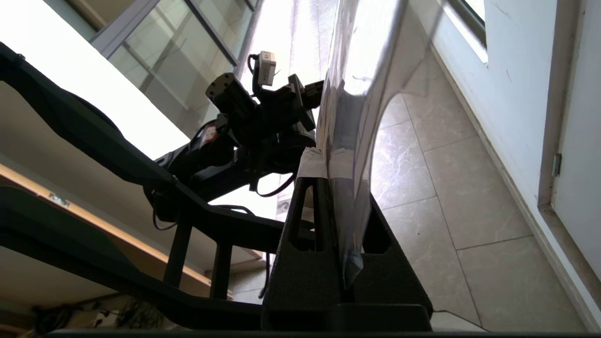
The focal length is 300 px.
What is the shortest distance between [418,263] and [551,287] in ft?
1.52

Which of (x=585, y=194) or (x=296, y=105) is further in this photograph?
(x=585, y=194)

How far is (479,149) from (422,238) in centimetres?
55.2

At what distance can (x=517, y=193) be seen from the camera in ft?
4.15

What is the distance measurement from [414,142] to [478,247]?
0.71 metres

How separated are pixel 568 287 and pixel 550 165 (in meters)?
0.45

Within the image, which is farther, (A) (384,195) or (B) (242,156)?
(A) (384,195)

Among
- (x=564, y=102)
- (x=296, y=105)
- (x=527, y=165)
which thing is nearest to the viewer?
(x=296, y=105)

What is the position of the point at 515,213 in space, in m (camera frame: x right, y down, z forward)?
(0.897, 0.175, 1.282)

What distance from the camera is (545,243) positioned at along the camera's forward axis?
3.668ft

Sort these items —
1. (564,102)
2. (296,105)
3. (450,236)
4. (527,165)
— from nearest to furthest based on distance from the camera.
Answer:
(296,105), (564,102), (527,165), (450,236)

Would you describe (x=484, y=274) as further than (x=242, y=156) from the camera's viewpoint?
Yes

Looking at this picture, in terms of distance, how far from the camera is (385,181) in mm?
1723

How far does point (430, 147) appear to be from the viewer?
1712 mm

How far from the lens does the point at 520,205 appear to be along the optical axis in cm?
126.0

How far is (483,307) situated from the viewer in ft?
3.75

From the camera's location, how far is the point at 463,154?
1.58 meters

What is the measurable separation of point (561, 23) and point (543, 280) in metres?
0.92

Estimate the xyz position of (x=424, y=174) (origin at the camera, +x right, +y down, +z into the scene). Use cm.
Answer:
(64.4, 1.2, 162.1)

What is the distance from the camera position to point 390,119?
200.1cm

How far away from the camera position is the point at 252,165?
1.695ft

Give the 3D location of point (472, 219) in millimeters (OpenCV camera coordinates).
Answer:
(754, 212, 1358)

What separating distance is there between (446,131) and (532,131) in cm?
82.3
